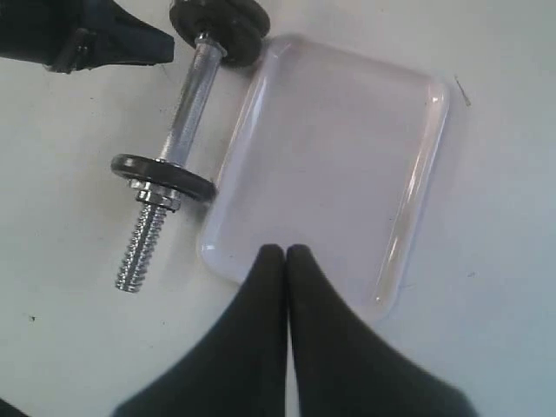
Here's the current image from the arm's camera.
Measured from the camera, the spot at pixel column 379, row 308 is 41.8 centimetres away.
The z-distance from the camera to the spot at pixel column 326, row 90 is 47.3 centimetres.
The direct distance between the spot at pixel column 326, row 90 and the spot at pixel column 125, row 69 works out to 22.7 centimetres.
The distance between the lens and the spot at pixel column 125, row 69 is 48.7 centimetres.
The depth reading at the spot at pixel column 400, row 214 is 43.9 centimetres.
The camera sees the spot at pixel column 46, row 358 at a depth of 41.7 centimetres.
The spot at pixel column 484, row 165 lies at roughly 45.1 centimetres from the camera.
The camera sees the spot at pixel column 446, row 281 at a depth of 42.3 centimetres.
